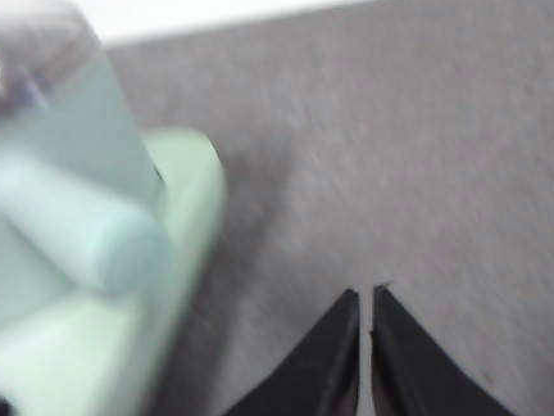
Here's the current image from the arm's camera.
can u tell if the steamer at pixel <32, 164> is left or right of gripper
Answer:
left
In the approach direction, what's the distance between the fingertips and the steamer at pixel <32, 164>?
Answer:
about 0.112 metres
